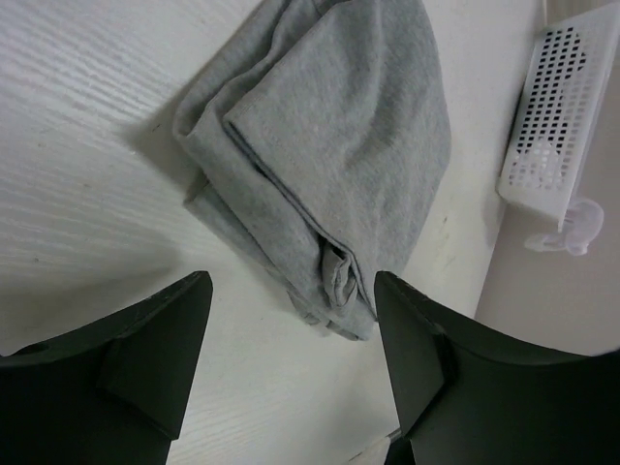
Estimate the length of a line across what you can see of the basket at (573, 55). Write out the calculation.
Real size ≈ 11.3 cm
Opposite edges: (521, 98), (595, 117)
Apparent size = √((595 - 521)² + (117 - 98)²) = 76 px
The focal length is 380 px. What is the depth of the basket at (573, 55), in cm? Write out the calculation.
Depth = focal length · real size / apparent size = 380 · 11.3 / 76 = 56.5 cm
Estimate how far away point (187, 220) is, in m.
0.15
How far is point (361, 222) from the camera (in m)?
0.22
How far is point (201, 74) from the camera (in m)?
0.14
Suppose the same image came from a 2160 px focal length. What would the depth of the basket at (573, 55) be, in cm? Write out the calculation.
Depth = focal length · real size / apparent size = 2160 · 11.3 / 76 = 321.2 cm
